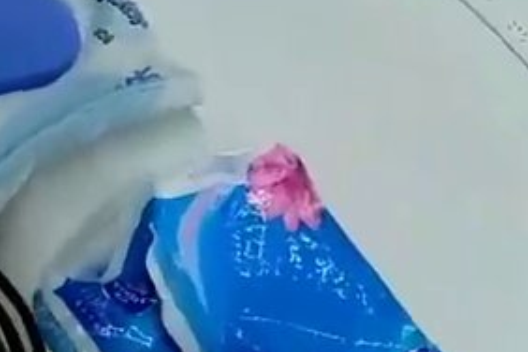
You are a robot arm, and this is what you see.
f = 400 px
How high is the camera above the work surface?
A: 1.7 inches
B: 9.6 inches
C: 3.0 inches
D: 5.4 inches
D: 5.4 inches
